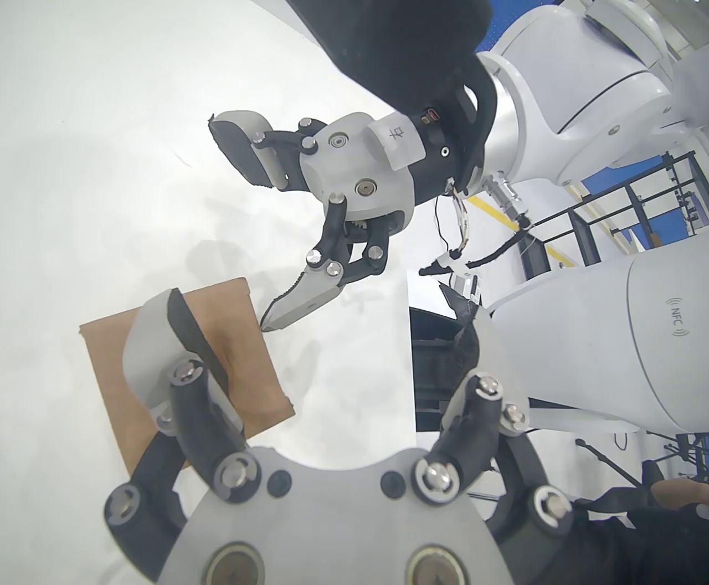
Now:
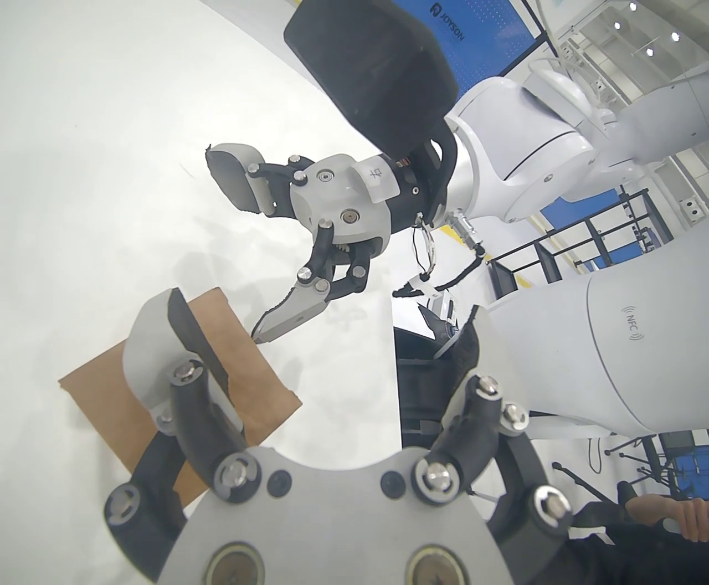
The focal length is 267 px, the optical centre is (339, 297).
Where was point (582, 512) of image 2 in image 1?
[604, 497]
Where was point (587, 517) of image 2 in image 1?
[609, 501]
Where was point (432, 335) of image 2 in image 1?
[453, 315]
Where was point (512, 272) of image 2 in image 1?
[542, 243]
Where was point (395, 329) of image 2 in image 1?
[412, 310]
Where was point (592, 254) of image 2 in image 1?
[630, 222]
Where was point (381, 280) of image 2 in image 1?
[398, 261]
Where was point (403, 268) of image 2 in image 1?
[424, 243]
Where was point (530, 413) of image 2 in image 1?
[556, 405]
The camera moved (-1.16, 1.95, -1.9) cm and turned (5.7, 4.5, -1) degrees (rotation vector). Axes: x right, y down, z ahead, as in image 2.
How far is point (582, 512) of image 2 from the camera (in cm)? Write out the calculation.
Match in image 1: (604, 497)
Lens distortion: too large to triangulate
Depth by eye ≈ 55.8 cm
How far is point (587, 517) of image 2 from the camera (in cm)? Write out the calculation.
Match in image 1: (609, 501)
Lens distortion: too large to triangulate
Depth by eye ≈ 54.7 cm
